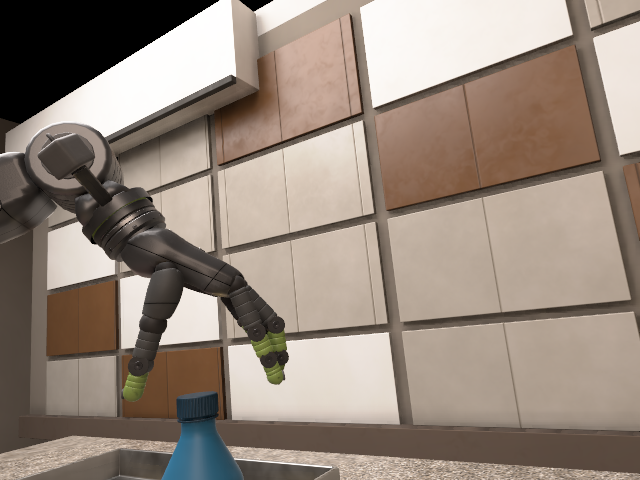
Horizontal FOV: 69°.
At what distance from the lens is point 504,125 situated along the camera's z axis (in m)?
0.960

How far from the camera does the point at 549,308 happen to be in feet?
2.921

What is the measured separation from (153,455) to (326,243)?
595 millimetres

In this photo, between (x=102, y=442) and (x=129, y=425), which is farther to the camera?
(x=129, y=425)

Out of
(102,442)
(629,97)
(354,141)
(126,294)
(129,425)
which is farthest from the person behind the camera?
(126,294)

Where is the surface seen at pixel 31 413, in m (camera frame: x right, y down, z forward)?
(-1.156, 0.695, 1.851)

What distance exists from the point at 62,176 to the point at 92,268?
1.543 metres

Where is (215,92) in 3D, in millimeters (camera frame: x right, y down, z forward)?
(-293, -414, 1297)

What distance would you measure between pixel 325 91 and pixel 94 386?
1.279 metres

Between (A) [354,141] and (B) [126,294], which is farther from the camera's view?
(B) [126,294]

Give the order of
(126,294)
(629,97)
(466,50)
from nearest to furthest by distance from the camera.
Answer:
1. (629,97)
2. (466,50)
3. (126,294)

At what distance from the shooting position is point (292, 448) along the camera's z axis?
3.687 ft

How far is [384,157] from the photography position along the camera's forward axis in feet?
3.617

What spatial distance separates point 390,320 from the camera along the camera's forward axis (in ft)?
3.492

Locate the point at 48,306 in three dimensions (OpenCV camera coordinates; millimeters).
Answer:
(-1083, 265, 1842)

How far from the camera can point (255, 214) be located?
1304mm

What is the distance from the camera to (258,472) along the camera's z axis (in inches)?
27.87

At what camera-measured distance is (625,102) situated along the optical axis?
84.7 cm

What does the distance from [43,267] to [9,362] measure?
76.1 centimetres

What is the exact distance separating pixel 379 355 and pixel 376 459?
253 millimetres

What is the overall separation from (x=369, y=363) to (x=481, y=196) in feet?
1.476

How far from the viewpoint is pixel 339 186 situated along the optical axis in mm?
1162

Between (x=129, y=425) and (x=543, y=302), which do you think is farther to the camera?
(x=129, y=425)
